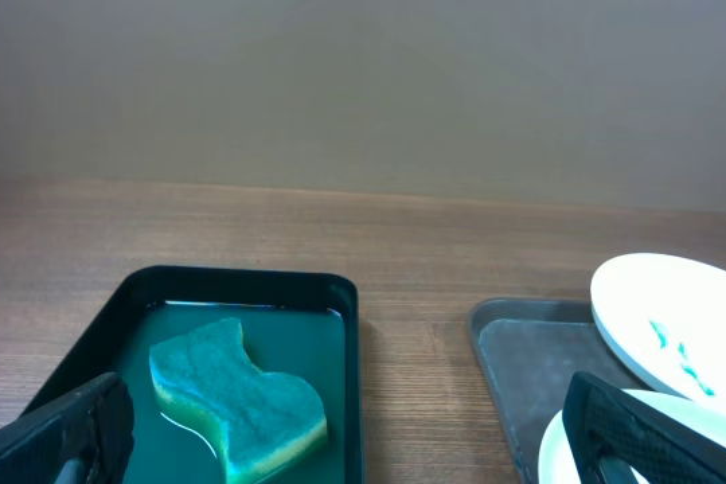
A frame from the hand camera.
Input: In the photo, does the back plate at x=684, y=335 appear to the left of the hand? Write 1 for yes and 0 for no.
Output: 0
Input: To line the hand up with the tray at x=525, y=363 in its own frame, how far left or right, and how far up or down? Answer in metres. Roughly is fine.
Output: To line the gripper up with the tray at x=525, y=363 in its own frame, it should move 0.14 metres to the right and 0.17 metres down.
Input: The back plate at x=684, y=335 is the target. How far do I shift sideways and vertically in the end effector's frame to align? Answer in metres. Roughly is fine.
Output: Shift 0.29 metres to the right and 0.16 metres down.
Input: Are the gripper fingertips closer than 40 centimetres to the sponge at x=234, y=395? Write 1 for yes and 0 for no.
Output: 1
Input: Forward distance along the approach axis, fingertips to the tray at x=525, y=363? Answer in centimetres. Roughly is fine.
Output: 20 centimetres from the fingertips.
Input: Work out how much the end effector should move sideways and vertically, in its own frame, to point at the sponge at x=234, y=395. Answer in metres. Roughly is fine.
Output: Aligning the claw with the sponge at x=234, y=395 in the end effector's frame takes 0.07 metres to the left and 0.13 metres down.
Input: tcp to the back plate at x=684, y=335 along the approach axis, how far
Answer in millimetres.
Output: That'd be 229 millimetres.
